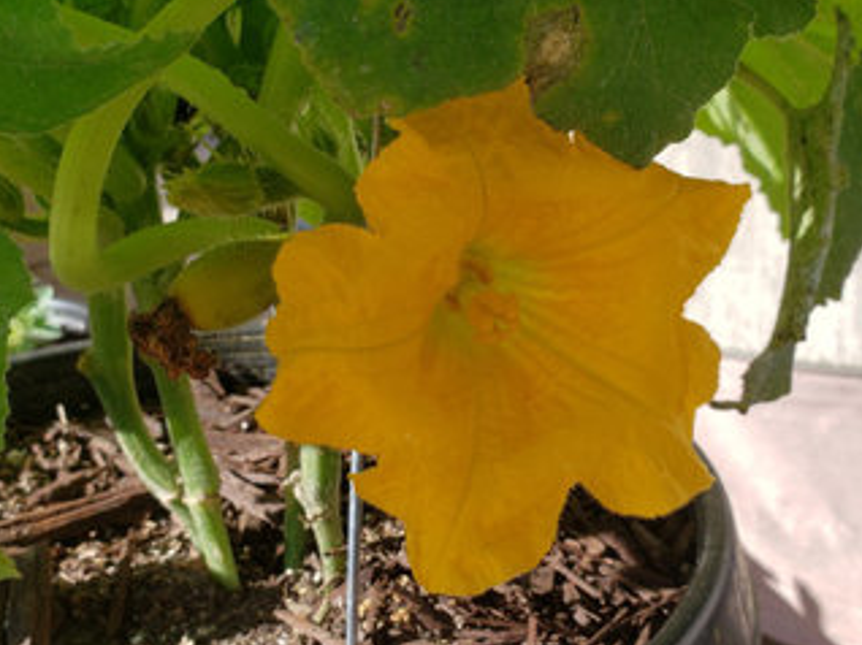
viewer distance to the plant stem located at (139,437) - 69 cm
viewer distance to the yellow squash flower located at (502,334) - 57 cm
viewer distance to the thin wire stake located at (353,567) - 62 cm
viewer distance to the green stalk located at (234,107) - 56 cm
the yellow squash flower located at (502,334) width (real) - 14 cm
